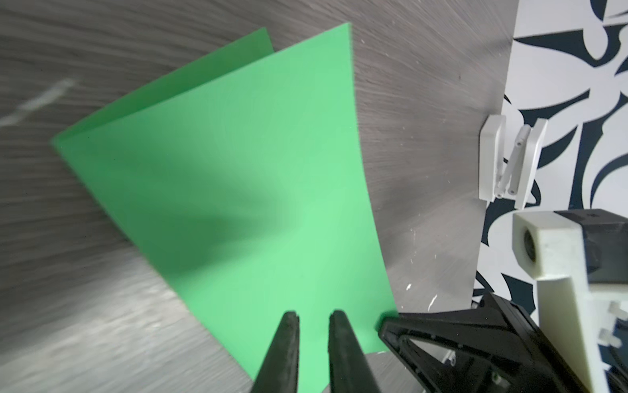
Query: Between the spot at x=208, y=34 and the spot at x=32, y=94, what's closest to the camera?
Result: The spot at x=32, y=94
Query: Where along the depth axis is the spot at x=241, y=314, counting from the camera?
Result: About 14.0 centimetres
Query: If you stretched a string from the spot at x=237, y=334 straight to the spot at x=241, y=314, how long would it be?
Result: About 1.2 centimetres
